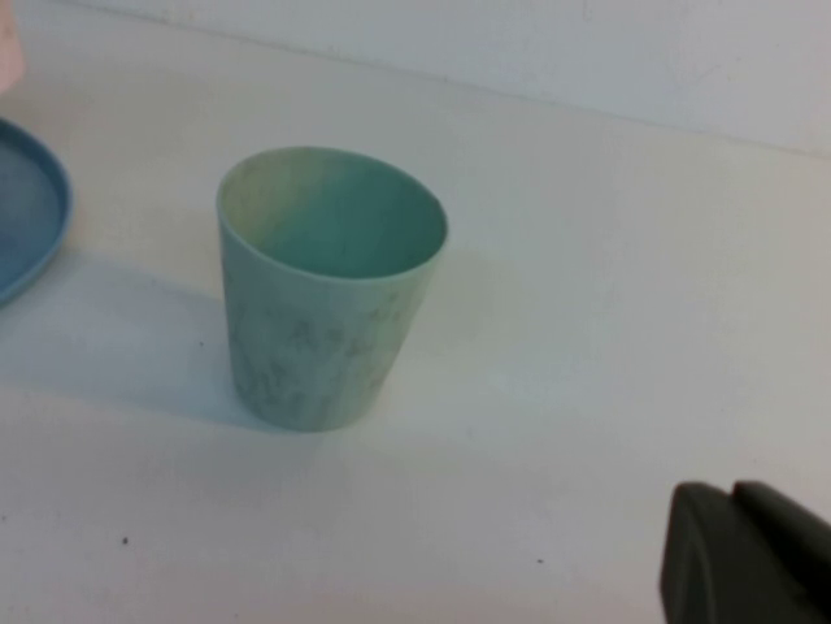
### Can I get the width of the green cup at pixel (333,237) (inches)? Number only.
2.7

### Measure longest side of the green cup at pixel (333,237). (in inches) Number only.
4.1

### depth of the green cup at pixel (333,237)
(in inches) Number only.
12.2

